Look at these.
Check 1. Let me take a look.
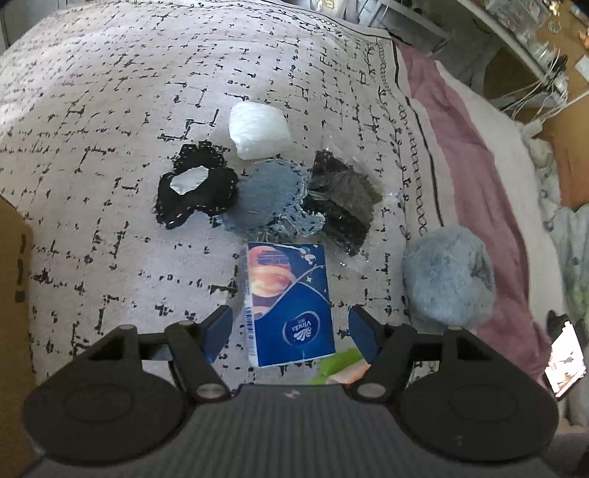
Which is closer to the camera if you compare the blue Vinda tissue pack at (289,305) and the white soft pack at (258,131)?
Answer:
blue Vinda tissue pack
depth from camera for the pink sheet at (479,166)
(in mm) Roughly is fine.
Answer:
297
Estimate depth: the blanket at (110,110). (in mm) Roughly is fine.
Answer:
188
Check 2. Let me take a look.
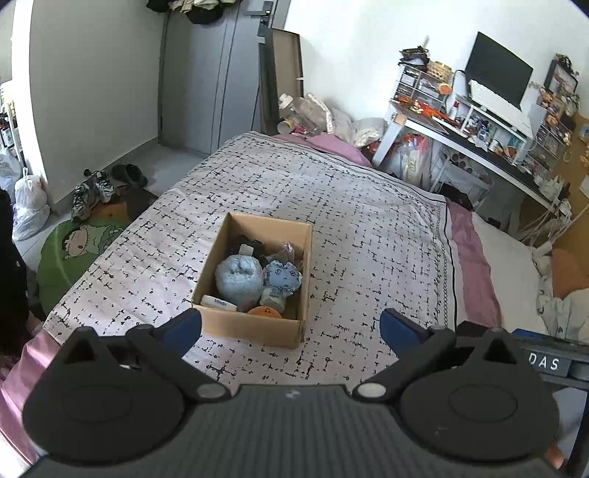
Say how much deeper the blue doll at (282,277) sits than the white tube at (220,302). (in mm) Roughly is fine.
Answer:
74
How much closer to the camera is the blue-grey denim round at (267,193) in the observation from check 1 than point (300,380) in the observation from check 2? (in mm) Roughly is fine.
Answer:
202
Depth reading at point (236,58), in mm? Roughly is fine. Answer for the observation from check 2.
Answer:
1220
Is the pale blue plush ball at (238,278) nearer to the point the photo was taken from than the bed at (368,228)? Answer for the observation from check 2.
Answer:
Yes
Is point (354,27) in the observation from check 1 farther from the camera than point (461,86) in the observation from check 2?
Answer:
No
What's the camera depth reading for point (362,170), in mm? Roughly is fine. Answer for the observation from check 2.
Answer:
881
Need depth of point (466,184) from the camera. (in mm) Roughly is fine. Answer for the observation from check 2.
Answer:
1239
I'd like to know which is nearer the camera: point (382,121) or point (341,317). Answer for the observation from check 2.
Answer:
point (341,317)
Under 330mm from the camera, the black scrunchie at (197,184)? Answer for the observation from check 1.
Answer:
Yes
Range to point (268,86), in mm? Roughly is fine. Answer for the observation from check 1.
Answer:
245
